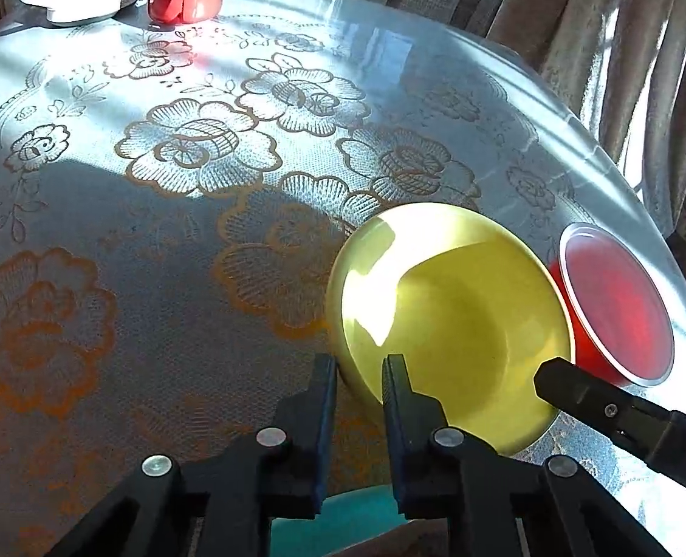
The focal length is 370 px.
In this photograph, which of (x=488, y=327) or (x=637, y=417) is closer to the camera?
(x=637, y=417)

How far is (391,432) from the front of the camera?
0.086 m

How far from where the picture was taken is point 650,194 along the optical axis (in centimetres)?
90.8

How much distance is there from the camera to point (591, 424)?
11.0 centimetres

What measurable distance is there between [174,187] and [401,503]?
7.95 inches

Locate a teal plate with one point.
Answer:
(312, 541)

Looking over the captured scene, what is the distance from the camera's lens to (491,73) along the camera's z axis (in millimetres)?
469

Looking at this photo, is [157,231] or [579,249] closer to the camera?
[157,231]

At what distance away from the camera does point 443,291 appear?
0.624 ft

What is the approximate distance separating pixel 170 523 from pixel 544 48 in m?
1.035

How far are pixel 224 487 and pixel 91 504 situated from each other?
0.341 feet

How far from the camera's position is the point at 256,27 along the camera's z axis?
1.163 ft

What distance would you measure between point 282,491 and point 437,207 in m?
0.143

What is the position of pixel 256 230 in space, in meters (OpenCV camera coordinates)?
(-0.048, -0.026, 0.201)

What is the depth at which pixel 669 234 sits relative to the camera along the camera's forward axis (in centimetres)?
103.8

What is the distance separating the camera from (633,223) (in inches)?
13.97

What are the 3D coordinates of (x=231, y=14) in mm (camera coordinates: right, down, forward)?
(-143, -325, 364)

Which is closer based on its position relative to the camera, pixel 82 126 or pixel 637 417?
pixel 637 417
